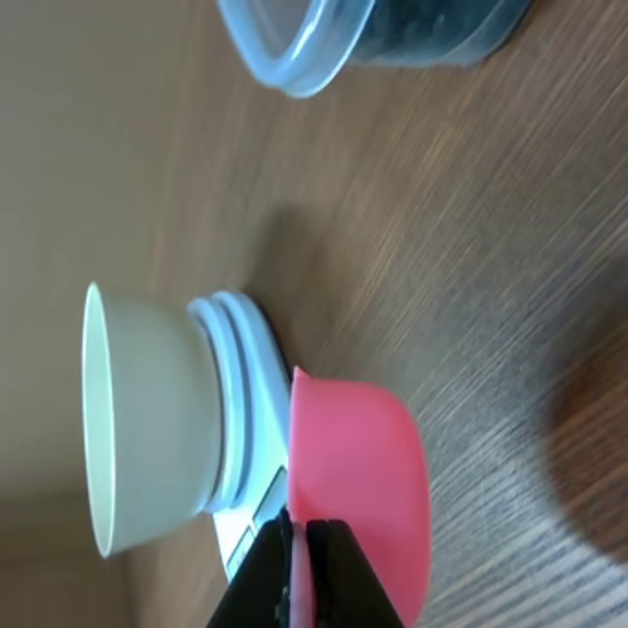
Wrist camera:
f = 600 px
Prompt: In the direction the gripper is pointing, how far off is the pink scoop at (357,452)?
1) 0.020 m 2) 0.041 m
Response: 2)

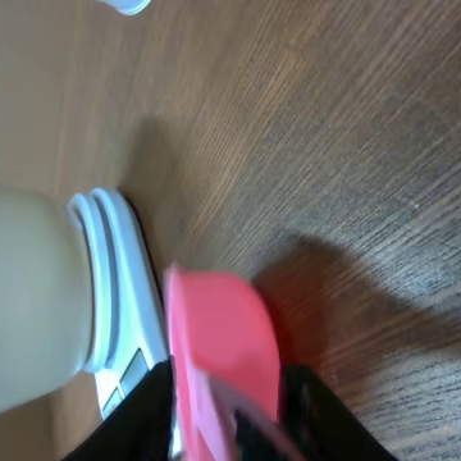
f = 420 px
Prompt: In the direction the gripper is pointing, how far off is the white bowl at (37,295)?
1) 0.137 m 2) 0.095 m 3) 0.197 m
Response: 1)

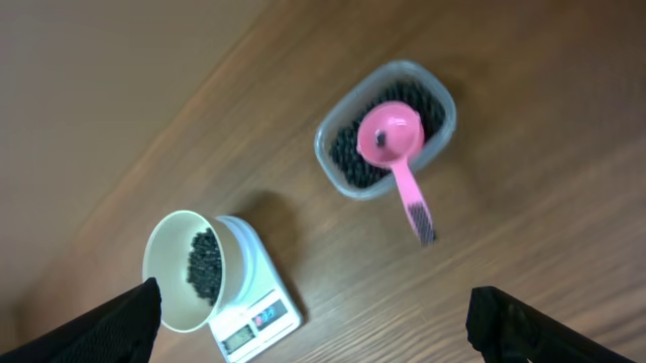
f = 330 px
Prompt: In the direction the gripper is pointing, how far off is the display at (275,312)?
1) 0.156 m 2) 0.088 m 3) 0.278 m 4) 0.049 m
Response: 3)

